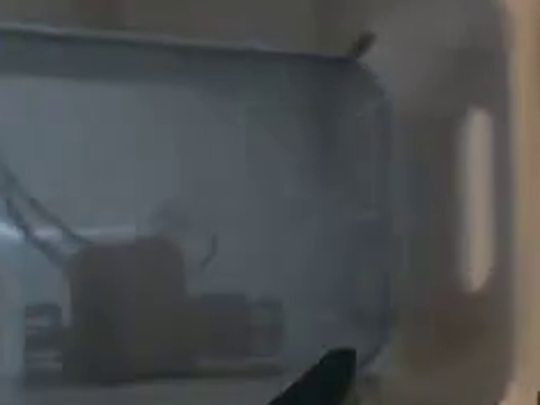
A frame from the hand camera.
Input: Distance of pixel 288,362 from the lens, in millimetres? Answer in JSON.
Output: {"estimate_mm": 275}
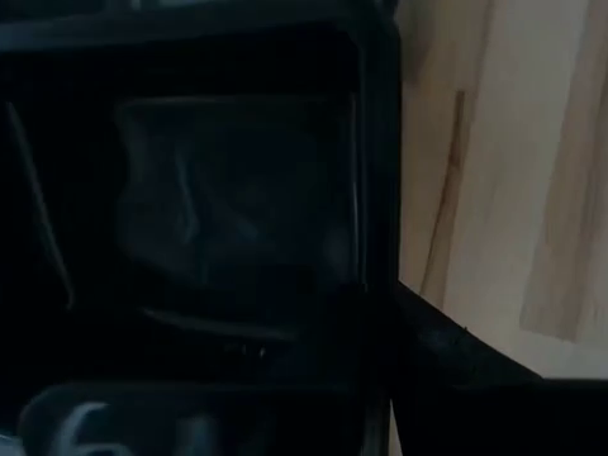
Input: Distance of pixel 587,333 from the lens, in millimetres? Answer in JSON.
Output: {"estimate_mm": 203}
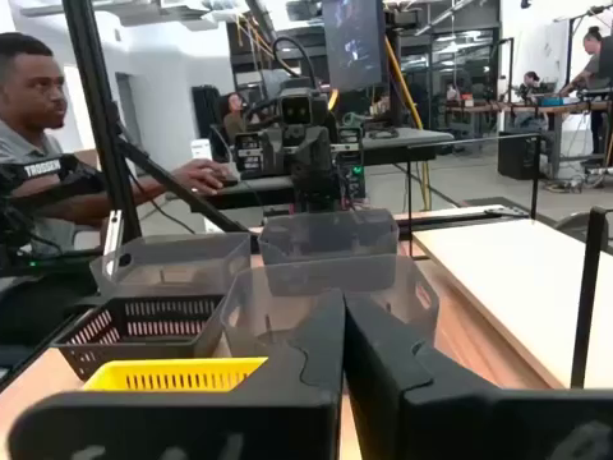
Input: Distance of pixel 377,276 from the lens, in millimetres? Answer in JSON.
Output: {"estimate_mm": 483}
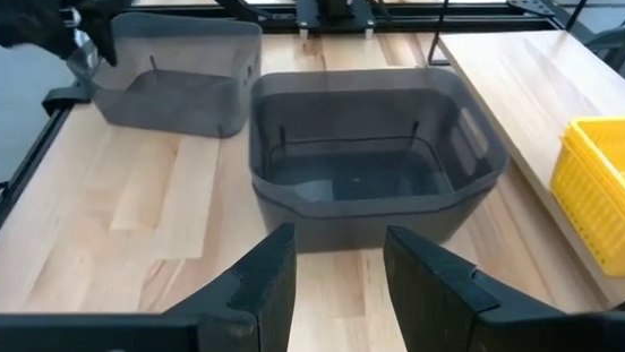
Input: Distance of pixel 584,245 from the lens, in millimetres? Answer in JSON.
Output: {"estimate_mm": 296}
